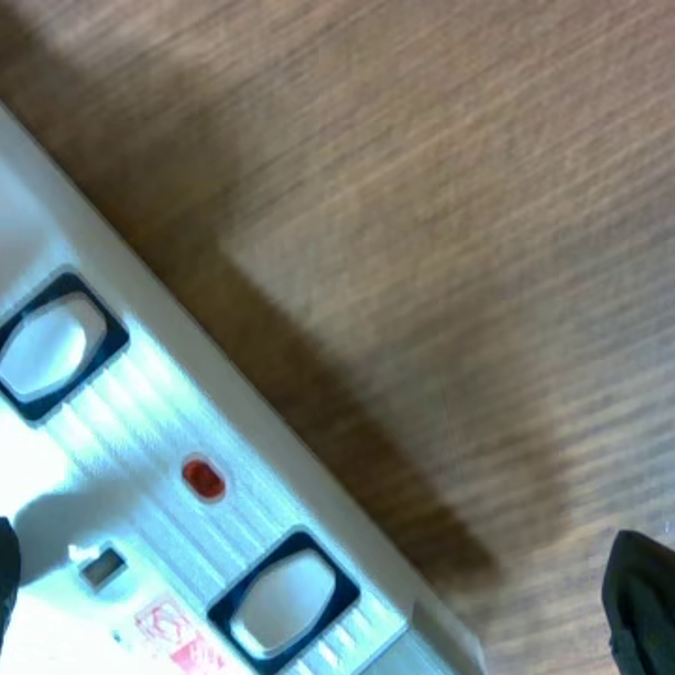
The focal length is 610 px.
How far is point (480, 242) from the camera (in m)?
0.100
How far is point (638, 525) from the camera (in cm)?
10.5
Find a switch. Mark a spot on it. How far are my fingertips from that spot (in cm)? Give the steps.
Where the fingertips would meet: at (311, 558), depth: about 9.5 cm
Switch: at (287, 599), depth: about 9.5 cm
Ahead = object depth - fingertip depth = 9.5 - 9.5 = 0.0 cm
Right of the fingertips: about -0.4 cm
Down from the fingertips: about 0.6 cm
Straight-line distance = sqrt(ahead^2 + right^2 + down^2) = sqrt(0.0^2 + (-0.4)^2 + 0.6^2) = 0.7 cm
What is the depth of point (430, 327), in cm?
10.4
